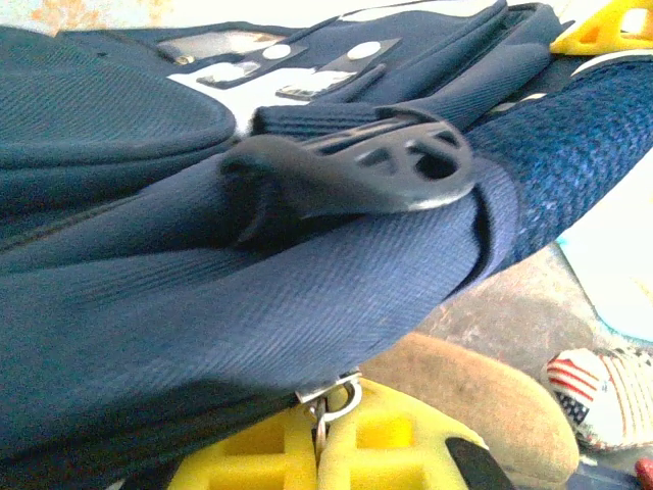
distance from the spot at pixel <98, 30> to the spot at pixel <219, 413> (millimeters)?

440 mm

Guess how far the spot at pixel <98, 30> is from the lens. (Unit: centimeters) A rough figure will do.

38 cm

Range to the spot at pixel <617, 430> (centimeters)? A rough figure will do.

24 cm

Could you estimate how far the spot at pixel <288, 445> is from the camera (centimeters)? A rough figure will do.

6 cm

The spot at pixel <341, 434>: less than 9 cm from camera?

yes

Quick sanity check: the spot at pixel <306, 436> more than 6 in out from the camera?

no

